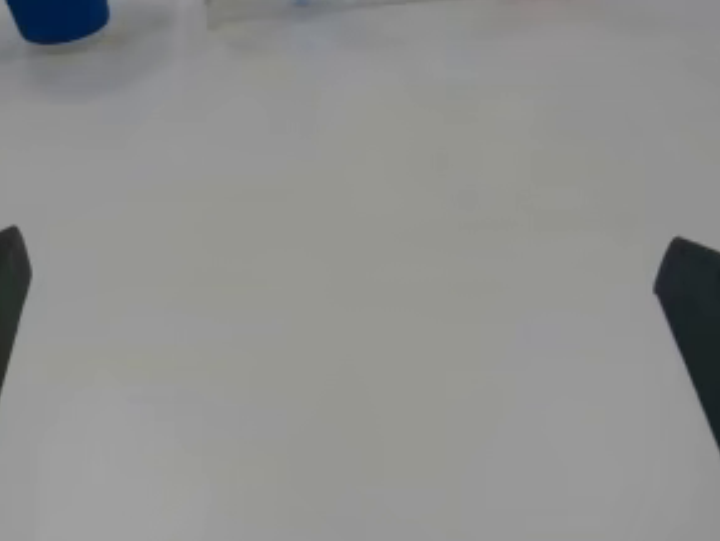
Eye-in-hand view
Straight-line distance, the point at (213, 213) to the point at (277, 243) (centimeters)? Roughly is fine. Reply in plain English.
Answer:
The vector from the point at (213, 213) to the point at (277, 243) has a length of 4 cm.
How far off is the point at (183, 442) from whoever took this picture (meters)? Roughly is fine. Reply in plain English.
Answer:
The estimated depth of the point at (183, 442) from the camera is 0.27 m.
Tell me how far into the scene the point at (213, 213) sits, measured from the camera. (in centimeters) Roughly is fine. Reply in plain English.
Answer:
The point at (213, 213) has a depth from the camera of 37 cm.
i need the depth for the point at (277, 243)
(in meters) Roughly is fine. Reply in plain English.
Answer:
The depth of the point at (277, 243) is 0.35 m.
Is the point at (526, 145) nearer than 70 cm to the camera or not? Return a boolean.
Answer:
True
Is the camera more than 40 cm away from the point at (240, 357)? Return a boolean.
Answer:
False
